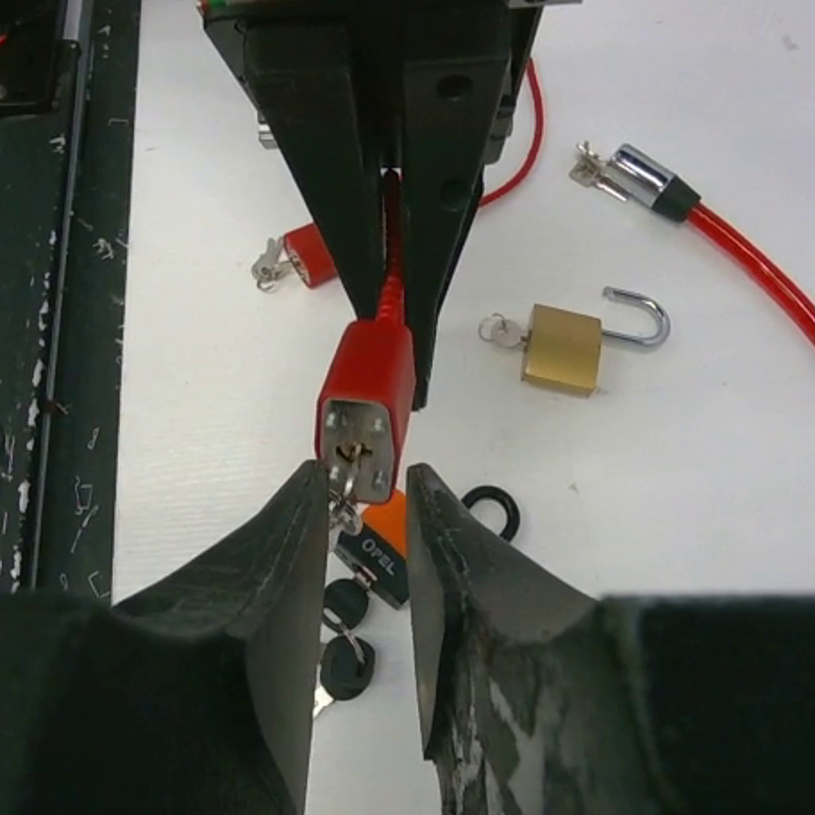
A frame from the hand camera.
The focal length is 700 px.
Query: To decrease the gap between the small key located at (345, 676) and the brass padlock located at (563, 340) by moving only the small key located at (345, 676), do I sweep it left or right in the image?
Result: right
Query: Suppose the photo is turned upside down. Does the brass padlock end up nearer the bottom than the small key located at (345, 676)?
Result: yes
Query: Is there more horizontal room between the brass padlock and the right edge of the photo than between it and the left edge?
Result: no
